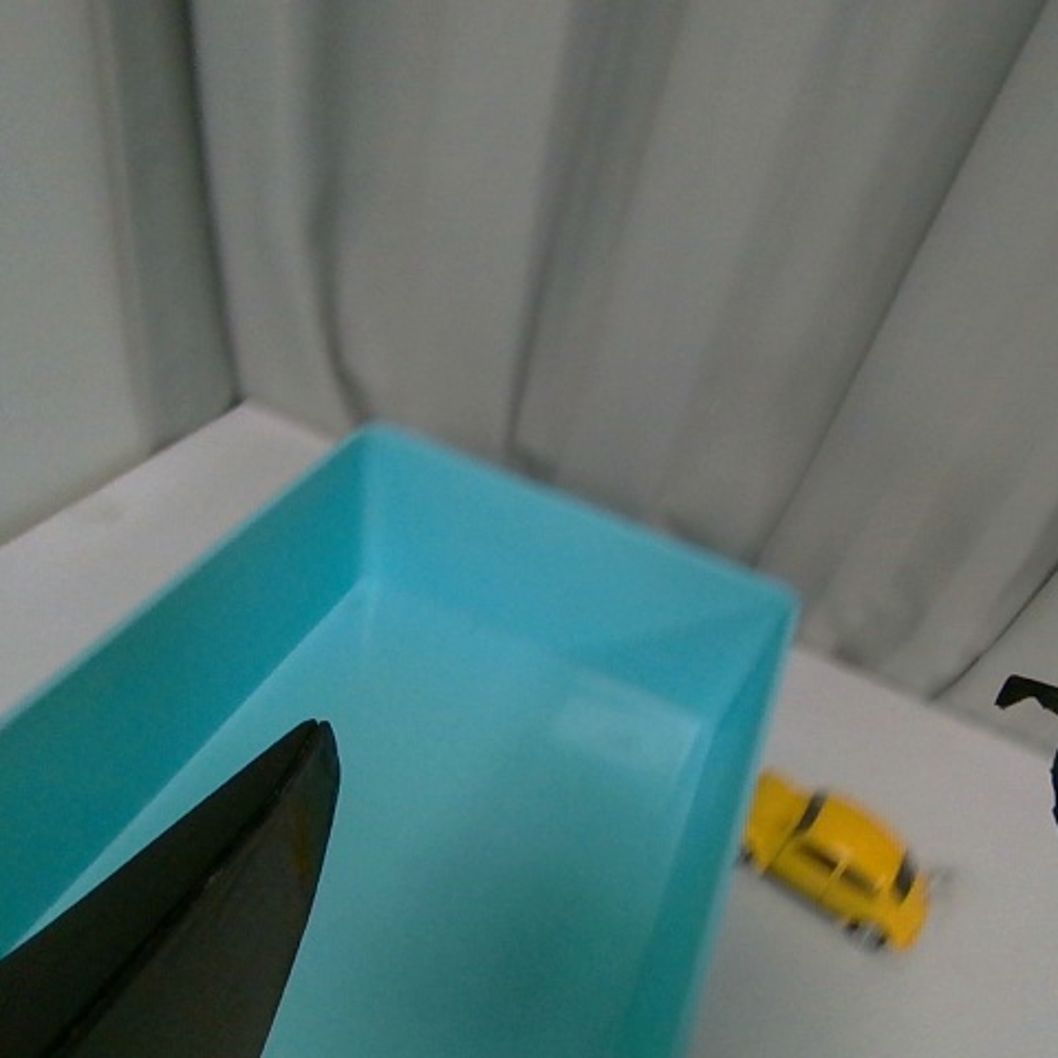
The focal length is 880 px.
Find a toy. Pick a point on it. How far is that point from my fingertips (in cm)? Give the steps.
Where the fingertips would meet: pixel (676, 727), depth ≈ 10.2 cm
Toy: pixel (838, 860), depth ≈ 39.9 cm
Ahead = object depth - fingertip depth = 39.9 - 10.2 = 29.7 cm
Right of the fingertips ≈ 10.0 cm
Down from the fingertips ≈ 12.4 cm
Distance = sqrt(ahead^2 + right^2 + down^2) = sqrt(29.7^2 + 10.0^2 + 12.4^2) = 33.7 cm
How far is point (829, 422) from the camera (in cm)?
45.2
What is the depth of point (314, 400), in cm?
58.4
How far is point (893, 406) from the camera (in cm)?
42.2
